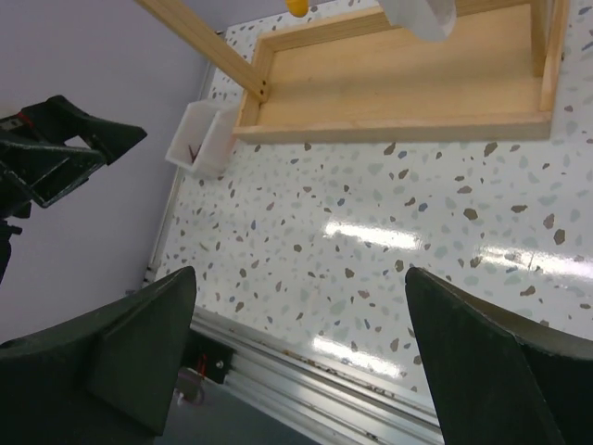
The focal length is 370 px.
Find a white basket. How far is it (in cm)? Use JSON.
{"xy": [208, 138], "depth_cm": 77.6}
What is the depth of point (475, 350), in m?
0.096
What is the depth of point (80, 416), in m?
0.080
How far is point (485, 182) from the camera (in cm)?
53.4
